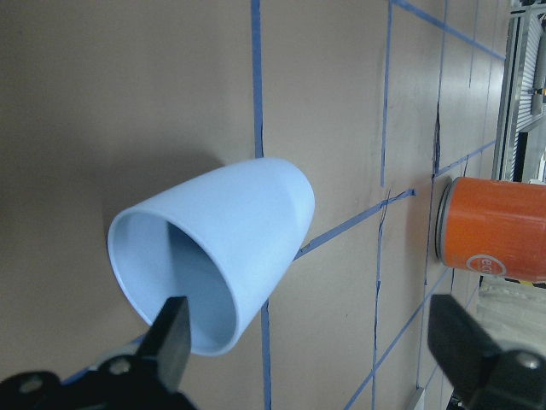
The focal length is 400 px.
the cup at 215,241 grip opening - 7 centimetres
